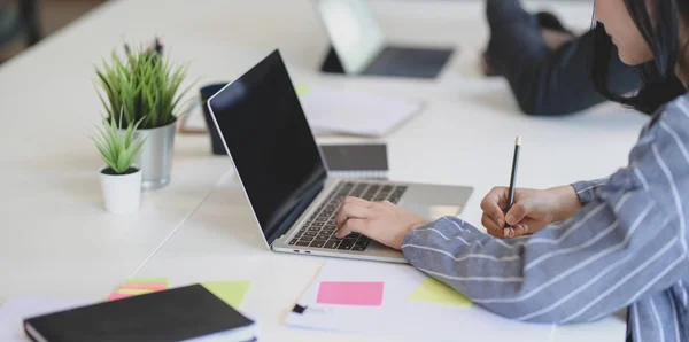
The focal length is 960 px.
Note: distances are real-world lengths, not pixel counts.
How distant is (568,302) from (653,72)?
0.42 m

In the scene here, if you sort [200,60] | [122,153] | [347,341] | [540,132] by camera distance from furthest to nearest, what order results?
[200,60]
[540,132]
[122,153]
[347,341]

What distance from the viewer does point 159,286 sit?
118 centimetres

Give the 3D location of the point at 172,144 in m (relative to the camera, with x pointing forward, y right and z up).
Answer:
(1.53, -0.27, 0.04)

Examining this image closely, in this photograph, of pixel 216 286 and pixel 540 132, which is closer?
pixel 216 286

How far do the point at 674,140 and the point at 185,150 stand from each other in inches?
36.5

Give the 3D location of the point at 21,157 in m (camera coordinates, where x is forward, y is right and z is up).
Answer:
(1.65, -0.56, 0.02)

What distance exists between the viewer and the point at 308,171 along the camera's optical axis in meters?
1.48

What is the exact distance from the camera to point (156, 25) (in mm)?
2484

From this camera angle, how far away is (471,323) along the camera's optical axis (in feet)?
3.55

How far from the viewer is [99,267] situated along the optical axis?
1242 millimetres

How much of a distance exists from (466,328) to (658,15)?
423mm

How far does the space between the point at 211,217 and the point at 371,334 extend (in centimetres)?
43

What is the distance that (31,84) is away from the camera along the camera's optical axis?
2033mm

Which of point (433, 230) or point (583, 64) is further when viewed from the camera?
point (583, 64)

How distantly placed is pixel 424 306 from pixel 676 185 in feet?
1.03

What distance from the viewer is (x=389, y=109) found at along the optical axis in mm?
1900

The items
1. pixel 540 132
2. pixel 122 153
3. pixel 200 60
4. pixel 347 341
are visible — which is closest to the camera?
pixel 347 341

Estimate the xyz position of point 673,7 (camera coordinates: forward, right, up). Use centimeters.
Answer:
(108, 37, 19)

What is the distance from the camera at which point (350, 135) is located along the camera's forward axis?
1.79 meters

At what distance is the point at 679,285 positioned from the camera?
3.63 ft

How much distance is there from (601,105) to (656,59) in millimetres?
821
